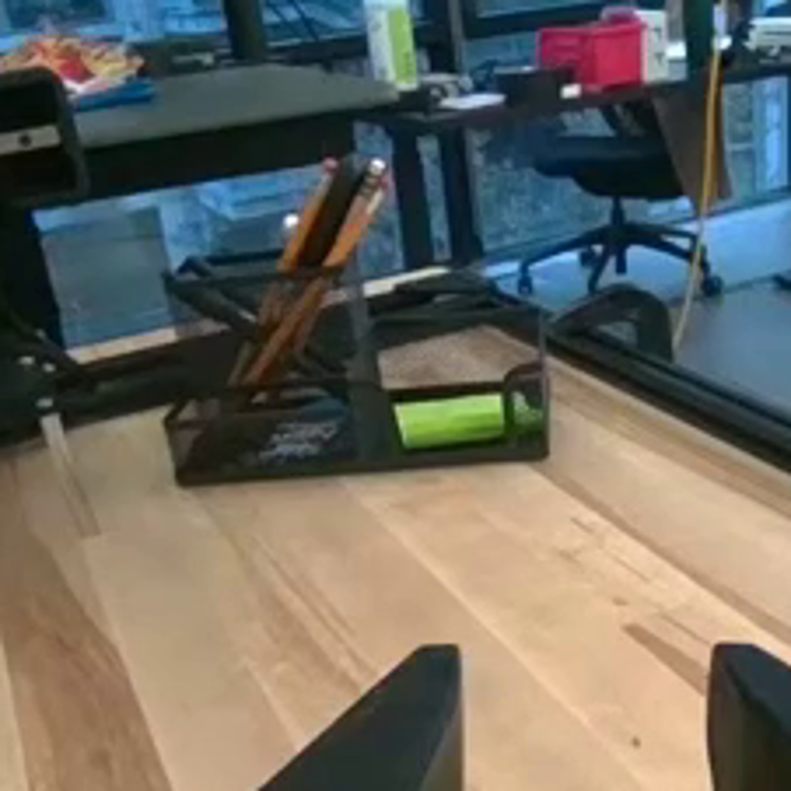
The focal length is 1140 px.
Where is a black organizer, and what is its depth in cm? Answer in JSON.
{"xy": [306, 425], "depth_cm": 61.6}
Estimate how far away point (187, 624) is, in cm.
47.8
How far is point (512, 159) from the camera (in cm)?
356.9
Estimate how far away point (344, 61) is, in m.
2.728
